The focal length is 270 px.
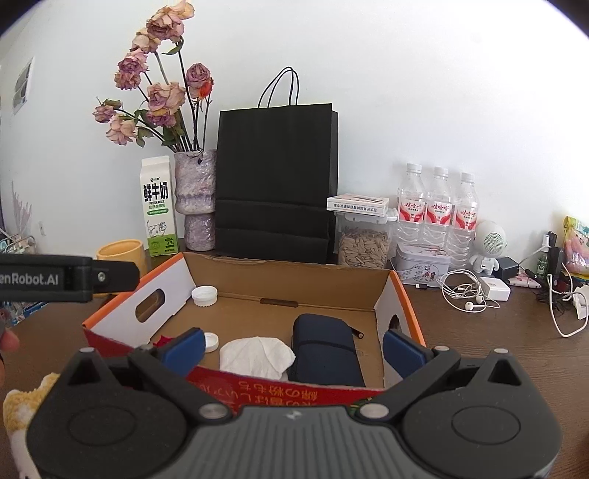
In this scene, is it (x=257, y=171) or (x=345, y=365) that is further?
(x=257, y=171)

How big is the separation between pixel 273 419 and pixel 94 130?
3.774 feet

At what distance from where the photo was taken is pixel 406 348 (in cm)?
10.3

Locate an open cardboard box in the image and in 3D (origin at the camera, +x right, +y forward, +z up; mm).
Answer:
[291, 280], at (-5, 399, -21)

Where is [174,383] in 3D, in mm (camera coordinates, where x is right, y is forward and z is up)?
(-33, 65, -32)

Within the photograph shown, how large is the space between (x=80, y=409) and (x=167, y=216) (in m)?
0.600

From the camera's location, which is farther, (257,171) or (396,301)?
(257,171)

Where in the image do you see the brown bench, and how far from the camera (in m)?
[479, 332], 0.337 m

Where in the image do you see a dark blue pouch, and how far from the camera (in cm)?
(324, 348), 26.2 cm

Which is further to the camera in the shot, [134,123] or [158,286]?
[134,123]

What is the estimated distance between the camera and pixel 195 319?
0.365 meters

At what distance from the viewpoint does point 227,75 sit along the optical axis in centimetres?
55.6

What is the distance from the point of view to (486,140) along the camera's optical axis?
0.452m

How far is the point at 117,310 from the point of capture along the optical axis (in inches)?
10.34

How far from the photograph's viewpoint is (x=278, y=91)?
0.538 metres

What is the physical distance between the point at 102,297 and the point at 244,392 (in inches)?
14.78

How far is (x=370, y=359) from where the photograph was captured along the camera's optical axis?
29.9 centimetres

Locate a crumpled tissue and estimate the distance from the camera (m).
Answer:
(258, 356), 0.269 m

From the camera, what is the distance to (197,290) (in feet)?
1.343

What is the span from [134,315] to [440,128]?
653 millimetres

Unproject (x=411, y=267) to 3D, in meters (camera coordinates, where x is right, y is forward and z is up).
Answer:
(0.215, 0.478, -0.002)
